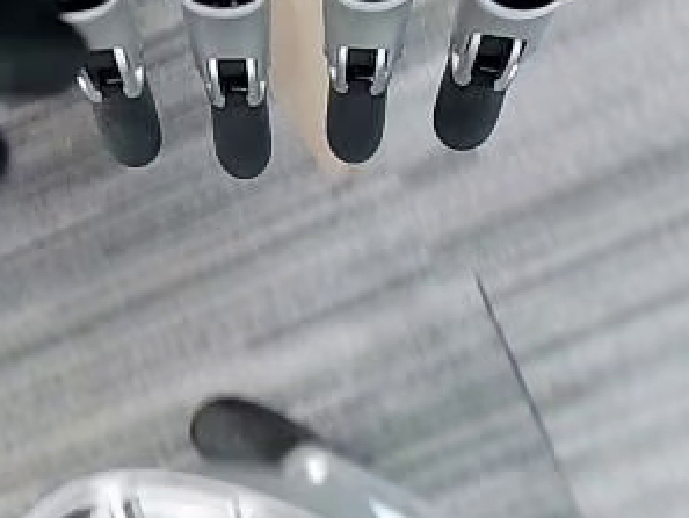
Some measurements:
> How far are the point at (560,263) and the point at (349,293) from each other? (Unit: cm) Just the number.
16.9
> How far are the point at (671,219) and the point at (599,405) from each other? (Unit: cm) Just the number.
15.8
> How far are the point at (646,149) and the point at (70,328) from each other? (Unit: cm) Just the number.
50.2
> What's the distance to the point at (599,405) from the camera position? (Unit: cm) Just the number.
61.3
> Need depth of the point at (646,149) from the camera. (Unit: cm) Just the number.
64.7
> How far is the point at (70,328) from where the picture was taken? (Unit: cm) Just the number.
62.0
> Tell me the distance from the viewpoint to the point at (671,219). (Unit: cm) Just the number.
63.8
